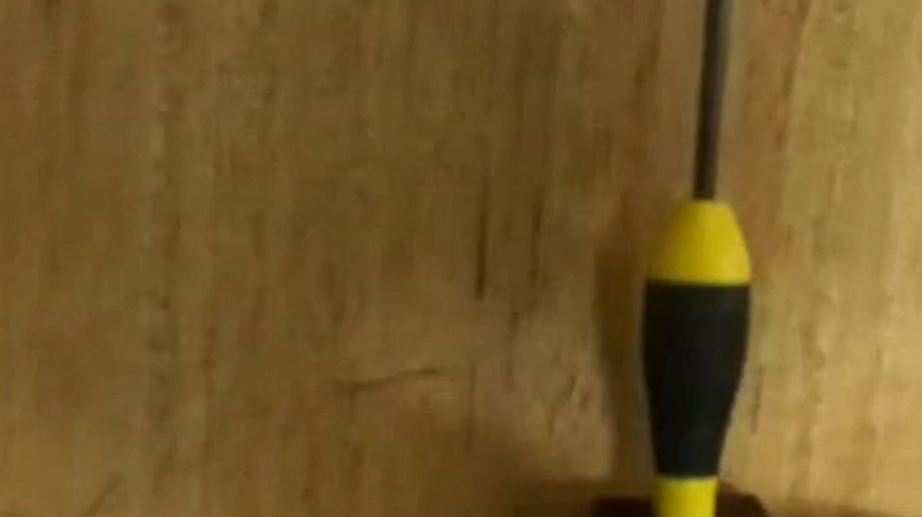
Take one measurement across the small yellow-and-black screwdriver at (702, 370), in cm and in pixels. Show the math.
Actual size ≈ 1.1 cm
Edges: (643, 369), (742, 372)
Size in the image = √((742 - 643)² + (372 - 369)²) = 99 px
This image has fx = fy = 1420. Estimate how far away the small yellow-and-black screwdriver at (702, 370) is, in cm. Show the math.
Depth = focal length × actual size / size in the image = 1420 × 1.1 / 99 = 15.8 cm
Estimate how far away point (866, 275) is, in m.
0.170
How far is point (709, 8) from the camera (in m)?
0.162
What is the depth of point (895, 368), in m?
0.172
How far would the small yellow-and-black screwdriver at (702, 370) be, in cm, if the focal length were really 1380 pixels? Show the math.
Depth = focal length × actual size / size in the image = 1380 × 1.1 / 99 = 15.3 cm
